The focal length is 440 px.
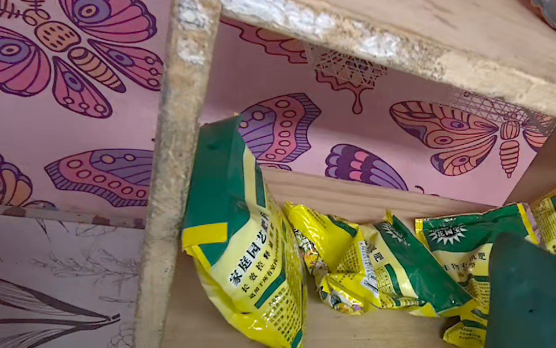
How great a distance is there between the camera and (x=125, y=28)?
527mm

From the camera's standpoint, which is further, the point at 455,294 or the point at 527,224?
the point at 527,224

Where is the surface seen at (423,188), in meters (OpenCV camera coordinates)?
(0.233, 0.021, 0.679)

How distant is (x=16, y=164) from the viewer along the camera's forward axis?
0.621 metres

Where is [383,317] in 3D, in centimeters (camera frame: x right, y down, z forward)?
(8.0, 10.3, 32.5)

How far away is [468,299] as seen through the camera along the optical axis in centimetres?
32.8

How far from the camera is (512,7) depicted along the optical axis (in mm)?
277

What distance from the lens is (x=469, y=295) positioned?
1.092 ft

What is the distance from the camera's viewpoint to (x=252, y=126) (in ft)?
1.935

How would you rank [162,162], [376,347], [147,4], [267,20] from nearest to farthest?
[267,20], [162,162], [376,347], [147,4]

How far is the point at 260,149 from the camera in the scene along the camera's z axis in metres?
0.610

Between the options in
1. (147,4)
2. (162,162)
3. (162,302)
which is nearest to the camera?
(162,162)

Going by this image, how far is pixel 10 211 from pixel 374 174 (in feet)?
1.488

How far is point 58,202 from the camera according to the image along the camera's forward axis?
65.3 cm

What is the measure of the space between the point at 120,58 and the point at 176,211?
1.278 ft

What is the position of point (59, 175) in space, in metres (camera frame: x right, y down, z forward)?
(-0.253, 0.005, 0.632)

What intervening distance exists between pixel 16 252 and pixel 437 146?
532mm

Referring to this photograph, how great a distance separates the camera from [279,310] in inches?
9.88

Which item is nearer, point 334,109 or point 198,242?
point 198,242

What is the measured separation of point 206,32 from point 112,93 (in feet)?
1.446

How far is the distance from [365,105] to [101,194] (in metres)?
0.357

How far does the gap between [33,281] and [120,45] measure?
9.99 inches
